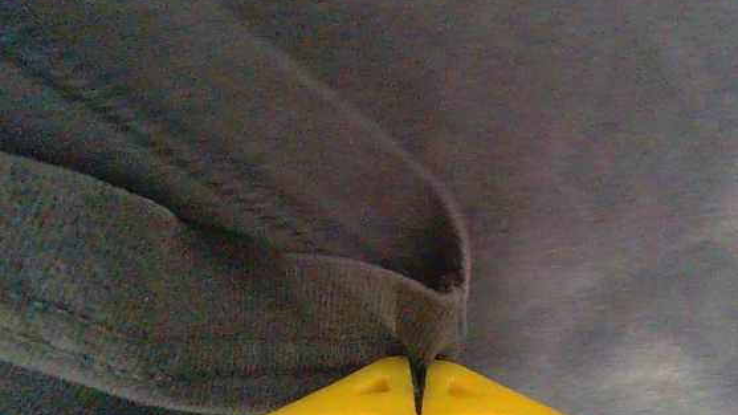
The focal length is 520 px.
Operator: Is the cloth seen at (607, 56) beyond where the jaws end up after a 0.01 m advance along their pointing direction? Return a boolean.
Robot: True
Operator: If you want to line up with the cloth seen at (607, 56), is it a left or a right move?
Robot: Right
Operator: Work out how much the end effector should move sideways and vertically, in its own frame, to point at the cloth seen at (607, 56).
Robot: Right by 0.032 m / up by 0.055 m
